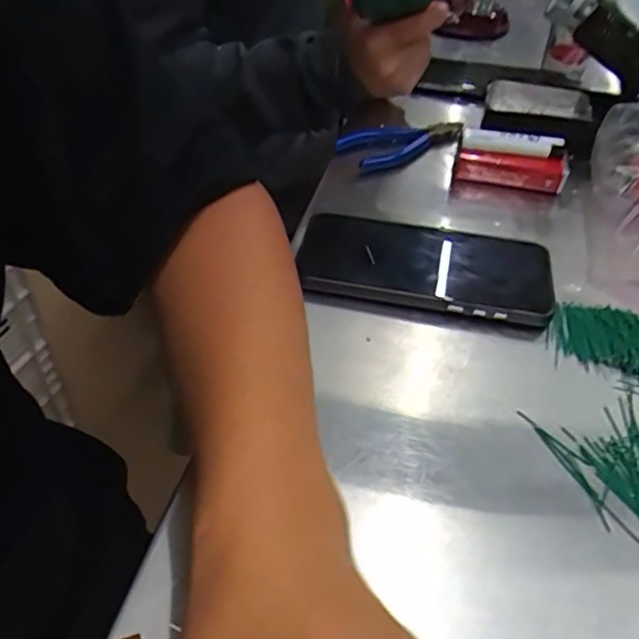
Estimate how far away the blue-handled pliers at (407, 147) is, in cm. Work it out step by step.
Edge pixels: (335, 146), (461, 133)
Actual size across the view ~ 11.0 cm
Apparent size = sqrt((461 - 335)**2 + (146 - 133)**2) = 127 px
Focal length ~ 620 px
Depth = focal length * actual size / apparent size = 620 * 11.0 / 127 = 53.7 cm
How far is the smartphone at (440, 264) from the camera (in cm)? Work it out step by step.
Edge pixels: (298, 249), (553, 290)
Actual size across the view ~ 17.2 cm
Apparent size = sqrt((553 - 298)**2 + (290 - 249)**2) = 258 px
Depth = focal length * actual size / apparent size = 620 * 17.2 / 258 = 41.3 cm
